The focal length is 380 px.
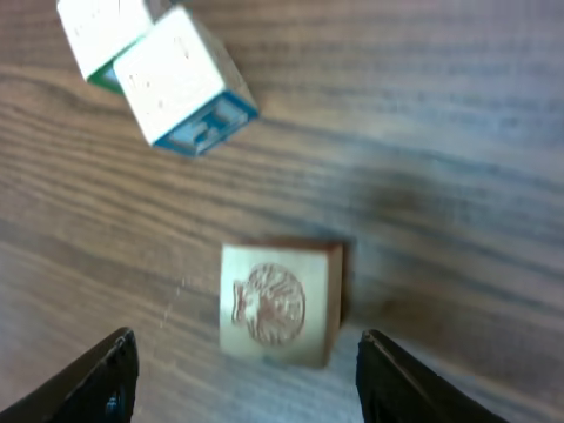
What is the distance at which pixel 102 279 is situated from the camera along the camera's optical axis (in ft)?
0.50

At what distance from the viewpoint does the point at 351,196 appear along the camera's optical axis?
12.5cm

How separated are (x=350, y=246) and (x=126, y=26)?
0.10 meters

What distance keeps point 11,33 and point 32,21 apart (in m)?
0.01

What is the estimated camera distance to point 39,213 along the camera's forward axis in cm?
16.2

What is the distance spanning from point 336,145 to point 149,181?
2.87 inches

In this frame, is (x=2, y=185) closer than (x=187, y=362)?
No

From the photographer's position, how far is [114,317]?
0.492ft

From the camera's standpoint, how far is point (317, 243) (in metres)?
0.13

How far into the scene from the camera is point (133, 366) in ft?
0.30

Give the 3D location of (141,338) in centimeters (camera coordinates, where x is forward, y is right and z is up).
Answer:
(14.6, -5.6, -5.1)

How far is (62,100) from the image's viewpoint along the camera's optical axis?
0.16 m

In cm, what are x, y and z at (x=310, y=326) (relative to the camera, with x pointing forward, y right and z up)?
(9.8, 0.7, -2.9)

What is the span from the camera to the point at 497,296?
0.11 m

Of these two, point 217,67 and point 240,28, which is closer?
point 217,67

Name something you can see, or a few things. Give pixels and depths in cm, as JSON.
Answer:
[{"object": "tan block", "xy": [279, 304], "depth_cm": 10.0}]

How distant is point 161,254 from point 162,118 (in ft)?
0.19

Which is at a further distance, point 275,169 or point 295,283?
point 275,169
